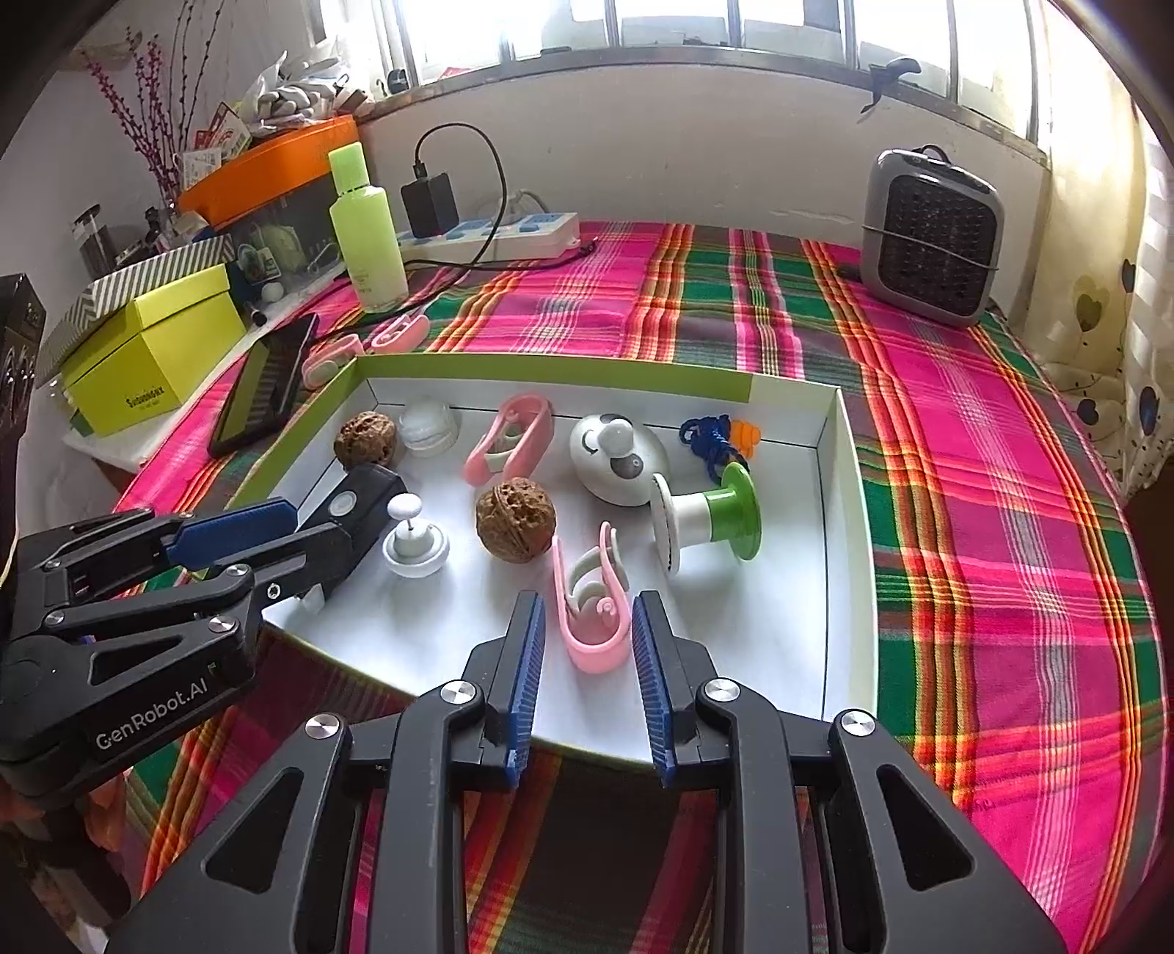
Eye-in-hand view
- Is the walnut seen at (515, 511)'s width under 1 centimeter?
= no
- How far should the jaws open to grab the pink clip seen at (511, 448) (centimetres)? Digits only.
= 2.5
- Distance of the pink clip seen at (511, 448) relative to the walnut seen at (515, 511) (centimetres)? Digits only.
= 4.9
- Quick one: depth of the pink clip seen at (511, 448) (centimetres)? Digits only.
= 19.2
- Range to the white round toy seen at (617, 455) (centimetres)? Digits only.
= 16.6
